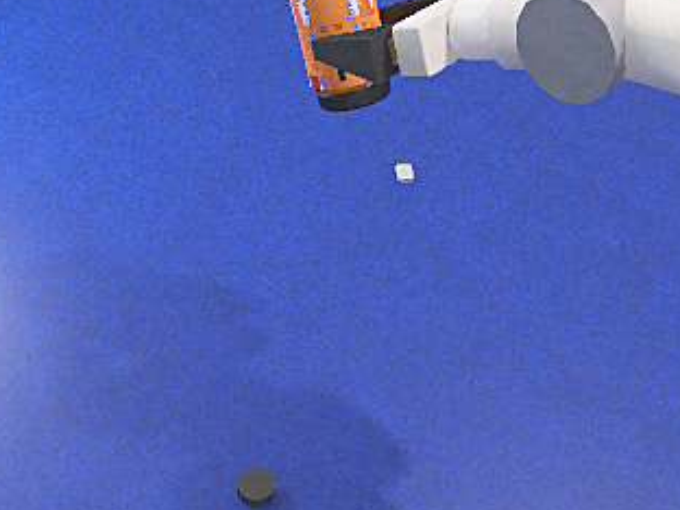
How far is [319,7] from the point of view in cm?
83.9

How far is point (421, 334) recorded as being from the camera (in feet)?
3.715

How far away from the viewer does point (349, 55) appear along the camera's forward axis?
31.63 inches

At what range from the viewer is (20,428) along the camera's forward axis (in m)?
1.028

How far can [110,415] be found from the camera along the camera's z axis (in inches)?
41.09

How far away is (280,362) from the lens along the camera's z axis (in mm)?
1098

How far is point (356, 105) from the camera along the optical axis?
87.2 cm
